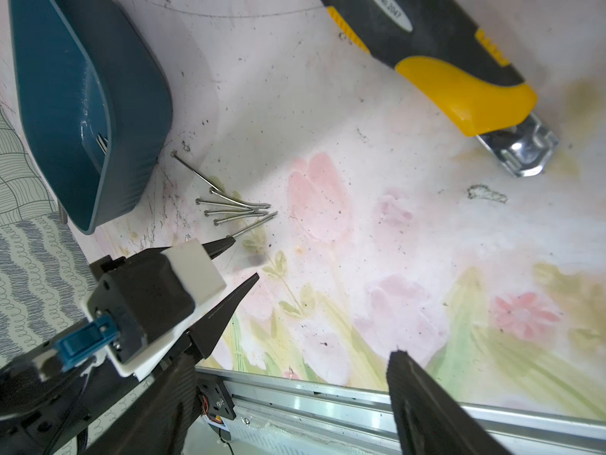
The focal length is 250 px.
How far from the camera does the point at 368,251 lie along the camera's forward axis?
189 millimetres

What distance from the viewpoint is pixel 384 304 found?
0.649 feet

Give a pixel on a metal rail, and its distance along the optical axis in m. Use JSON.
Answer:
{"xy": [362, 398], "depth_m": 0.246}

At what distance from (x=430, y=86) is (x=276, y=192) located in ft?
0.42

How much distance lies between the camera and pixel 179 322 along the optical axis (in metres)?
0.10

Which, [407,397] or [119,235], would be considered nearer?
[407,397]

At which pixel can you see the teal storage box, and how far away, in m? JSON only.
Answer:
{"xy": [86, 98], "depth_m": 0.315}

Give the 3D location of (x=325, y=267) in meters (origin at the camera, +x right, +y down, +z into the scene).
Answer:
(0.018, 0.031, 0.215)

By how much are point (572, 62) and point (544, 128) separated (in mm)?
24

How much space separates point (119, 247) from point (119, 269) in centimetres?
42.9

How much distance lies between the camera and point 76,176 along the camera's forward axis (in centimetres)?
34.3

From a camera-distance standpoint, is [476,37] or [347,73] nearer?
[476,37]

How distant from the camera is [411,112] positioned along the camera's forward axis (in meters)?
0.14

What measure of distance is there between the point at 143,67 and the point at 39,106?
20.2cm

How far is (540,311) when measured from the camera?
14.8 centimetres

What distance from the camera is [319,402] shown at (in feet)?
0.93

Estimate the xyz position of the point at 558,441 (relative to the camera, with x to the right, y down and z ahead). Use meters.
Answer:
(0.155, 0.122, 0.167)

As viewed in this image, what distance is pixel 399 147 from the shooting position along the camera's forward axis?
15.4 centimetres

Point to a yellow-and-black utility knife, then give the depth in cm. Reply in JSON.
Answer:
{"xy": [460, 79], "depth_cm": 11.5}

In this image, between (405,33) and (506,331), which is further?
(506,331)
